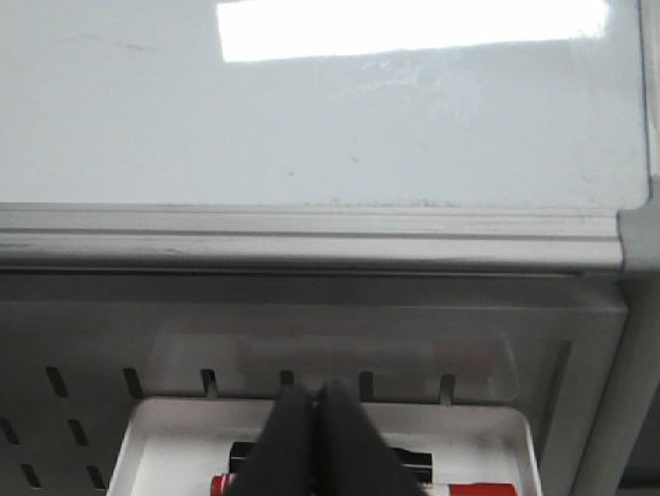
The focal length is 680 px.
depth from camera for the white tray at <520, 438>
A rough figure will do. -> From where the picture was taken, the white tray at <520, 438> is about 34 cm away.
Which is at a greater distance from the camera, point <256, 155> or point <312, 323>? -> Between point <256, 155> and point <312, 323>, the more distant from the lens is point <312, 323>.
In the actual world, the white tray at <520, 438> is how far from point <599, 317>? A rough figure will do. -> Measured point to point, the white tray at <520, 438> and point <599, 317> are 8 cm apart.
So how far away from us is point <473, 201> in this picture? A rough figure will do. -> The camera sees point <473, 201> at a depth of 23 cm.
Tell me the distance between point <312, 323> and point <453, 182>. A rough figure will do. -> The distance from point <312, 323> to point <453, 182> is 10 cm.
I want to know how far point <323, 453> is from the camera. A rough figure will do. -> From the lens, point <323, 453> is about 9 cm away.
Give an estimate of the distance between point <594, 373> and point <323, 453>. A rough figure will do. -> The vector from point <594, 373> to point <323, 453> has a length of 25 cm.
